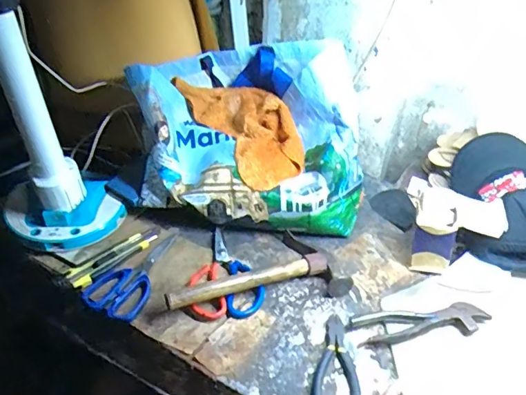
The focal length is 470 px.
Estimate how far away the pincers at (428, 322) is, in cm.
62.8
